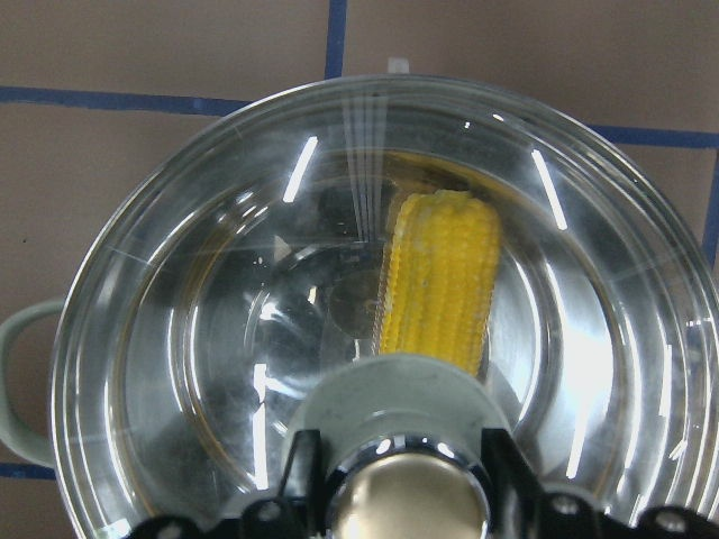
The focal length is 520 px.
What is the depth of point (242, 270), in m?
0.255
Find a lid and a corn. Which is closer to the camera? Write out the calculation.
Lid: pixel (226, 289), depth ~ 25.5 cm
Corn: pixel (440, 270), depth ~ 23.1 cm
Compare the depths: 23.1 < 25.5
Answer: corn
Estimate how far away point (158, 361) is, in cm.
22.5
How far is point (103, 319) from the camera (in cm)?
19.2
